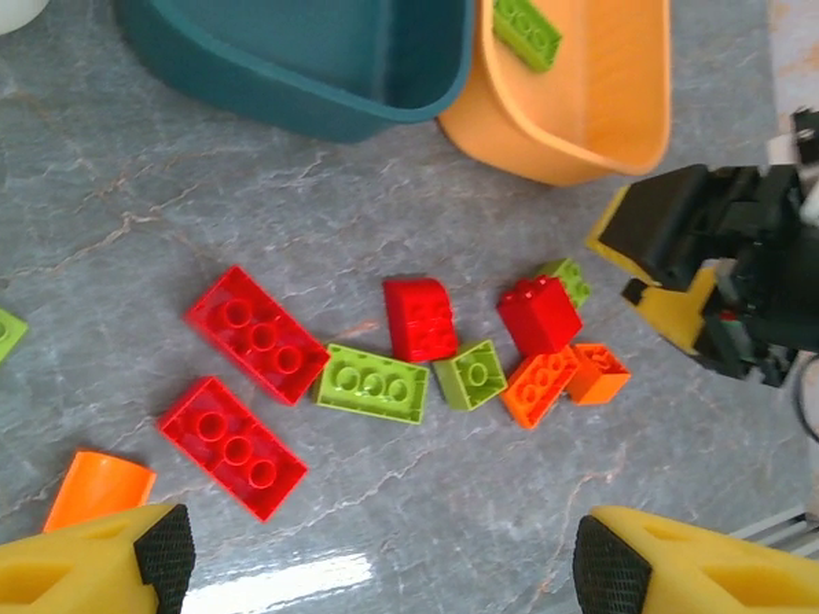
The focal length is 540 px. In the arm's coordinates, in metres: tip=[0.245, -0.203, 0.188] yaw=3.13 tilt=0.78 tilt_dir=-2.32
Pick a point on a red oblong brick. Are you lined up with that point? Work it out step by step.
Red oblong brick: at (234, 445)
Spot straight below the gripper: (180, 447)
Error right in the picture ~ 0.023 m
Error up in the picture ~ -0.002 m
Picture right, in the arm's axes = (cos(yaw), sin(yaw)) = (cos(3.13), sin(3.13)) = (-1.000, 0.012)
Picture up, in the arm's axes = (-sin(yaw), cos(yaw)) = (-0.012, -1.000)
Move = error right * picture right + error up * picture up = 0.023 * (-1.000, 0.012) + (-0.002) * (-0.012, -1.000) = (-0.023, 0.002) m
Goal = tip + move = (0.245, -0.203) + (-0.023, 0.002) = (0.222, -0.201) m
Length of the move = sqrt((-0.023)**2 + 0.002**2) = 0.023 m
Lined up (within 0.02 m)? 0.023 >= 0.02, so no
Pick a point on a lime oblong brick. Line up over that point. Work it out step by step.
Lime oblong brick: at (373, 383)
Spot straight below the gripper: (180, 447)
Error right in the picture ~ 0.102 m
Error up in the picture ~ 0.025 m
Picture right, in the arm's axes = (cos(yaw), sin(yaw)) = (cos(3.13), sin(3.13)) = (-1.000, 0.012)
Picture up, in the arm's axes = (-sin(yaw), cos(yaw)) = (-0.012, -1.000)
Move = error right * picture right + error up * picture up = 0.102 * (-1.000, 0.012) + 0.025 * (-0.012, -1.000) = (-0.102, -0.024) m
Goal = tip + move = (0.245, -0.203) + (-0.102, -0.024) = (0.143, -0.227) m
Length of the move = sqrt((-0.102)**2 + (-0.024)**2) = 0.105 m
Lined up before the move (within 0.02 m)? 0.105 >= 0.02, so no
